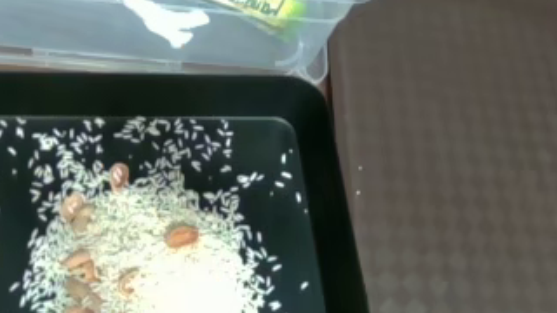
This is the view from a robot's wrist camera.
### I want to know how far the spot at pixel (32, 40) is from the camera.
approx. 36.9 centimetres

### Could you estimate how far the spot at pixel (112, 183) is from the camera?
approx. 35.3 centimetres

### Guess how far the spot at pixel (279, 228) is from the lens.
approx. 37.4 centimetres

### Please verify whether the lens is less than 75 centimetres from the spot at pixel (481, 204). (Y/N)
Y

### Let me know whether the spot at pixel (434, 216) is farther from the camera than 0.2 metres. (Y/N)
Y

